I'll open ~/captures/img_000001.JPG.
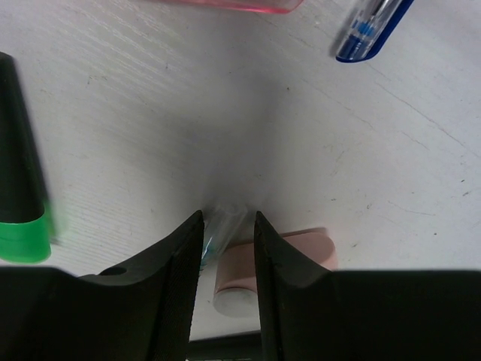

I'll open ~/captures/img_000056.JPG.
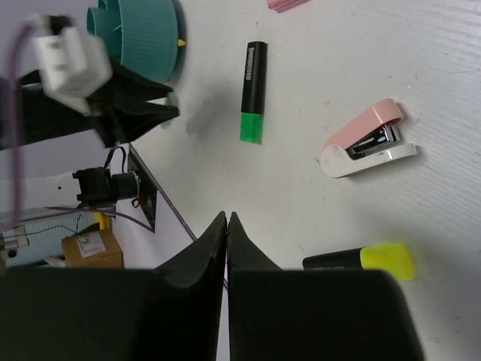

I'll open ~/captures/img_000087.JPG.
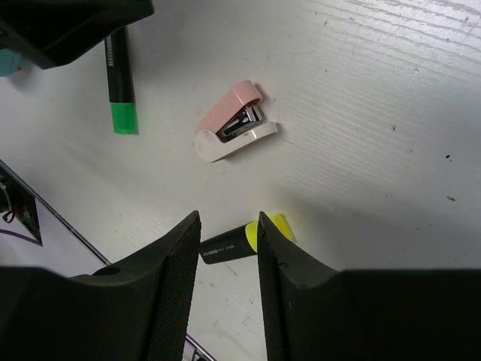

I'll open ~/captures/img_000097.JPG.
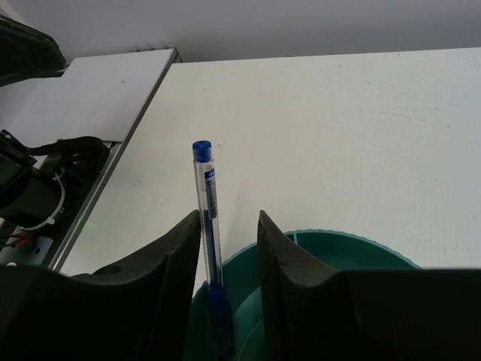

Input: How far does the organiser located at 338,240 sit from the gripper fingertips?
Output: ~6.5 centimetres
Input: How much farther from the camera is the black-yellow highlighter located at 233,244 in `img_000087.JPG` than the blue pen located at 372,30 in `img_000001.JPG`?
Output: 16.7 centimetres
